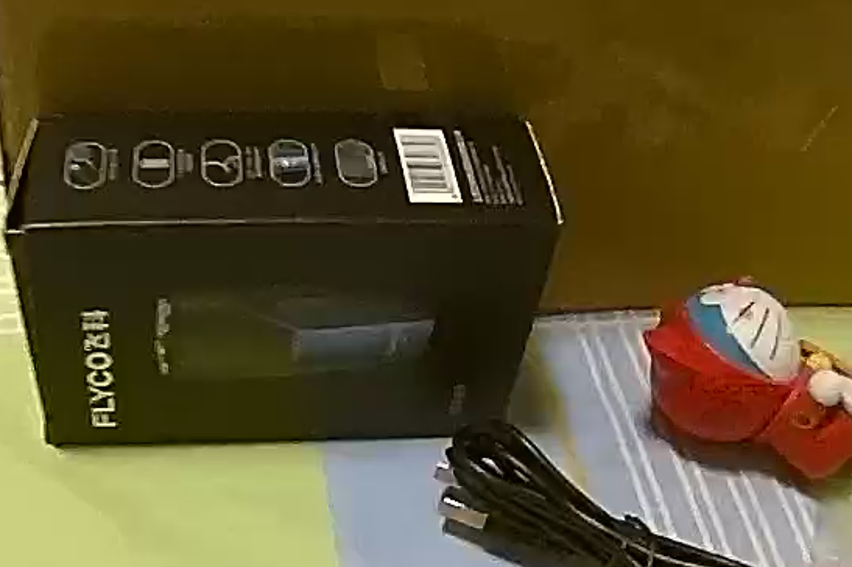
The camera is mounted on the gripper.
**Would the gripper need to open less wide for the red Doraemon toy than for the black FLYCO box at (x=223, y=274)?**
Yes

**If the length of the black FLYCO box at (x=223, y=274) is found by multiplying the length of the red Doraemon toy by some factor, would a factor bigger than 1 be wrong?**
No

**Which way should the camera turn, right or left, for the black FLYCO box at (x=223, y=274) to leave the frame before whatever is at the centre of the current view does?**
Right

